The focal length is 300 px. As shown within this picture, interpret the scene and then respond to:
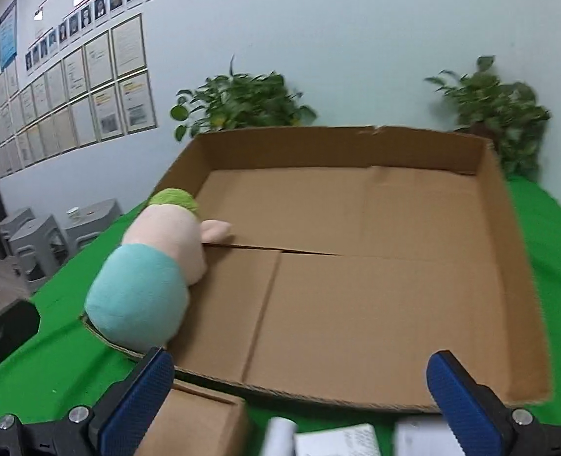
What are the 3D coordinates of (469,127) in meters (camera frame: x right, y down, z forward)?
(0.623, -0.357, 0.832)

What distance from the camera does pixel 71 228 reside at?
1.34m

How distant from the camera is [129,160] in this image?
1.58m

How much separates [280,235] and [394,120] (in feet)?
3.16

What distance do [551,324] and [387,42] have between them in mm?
1097

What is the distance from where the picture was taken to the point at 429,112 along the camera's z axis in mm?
1043

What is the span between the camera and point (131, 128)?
4.839ft

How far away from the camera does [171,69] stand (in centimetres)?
125.6

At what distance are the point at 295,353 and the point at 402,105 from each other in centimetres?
110.6

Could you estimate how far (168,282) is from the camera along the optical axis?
0.926 feet

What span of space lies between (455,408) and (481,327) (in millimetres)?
244

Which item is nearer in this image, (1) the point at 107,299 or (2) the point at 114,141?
(1) the point at 107,299

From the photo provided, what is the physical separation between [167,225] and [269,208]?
16.1 cm

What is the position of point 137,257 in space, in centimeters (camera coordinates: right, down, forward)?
(-14.1, 2.6, 27.3)

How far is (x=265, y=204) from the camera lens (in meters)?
0.43

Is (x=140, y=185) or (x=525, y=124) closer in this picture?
(x=525, y=124)

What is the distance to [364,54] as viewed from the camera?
1.01m

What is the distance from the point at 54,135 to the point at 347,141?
7.174 feet

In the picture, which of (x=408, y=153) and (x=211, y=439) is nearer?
(x=211, y=439)

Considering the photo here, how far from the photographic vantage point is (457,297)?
0.28 m

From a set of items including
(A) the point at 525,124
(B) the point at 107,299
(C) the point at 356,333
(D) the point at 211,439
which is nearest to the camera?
(D) the point at 211,439

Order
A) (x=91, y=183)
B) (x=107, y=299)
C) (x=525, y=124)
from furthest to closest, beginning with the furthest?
(x=91, y=183) > (x=525, y=124) > (x=107, y=299)

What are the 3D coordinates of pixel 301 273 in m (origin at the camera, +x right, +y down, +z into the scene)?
(0.024, 0.052, 0.344)
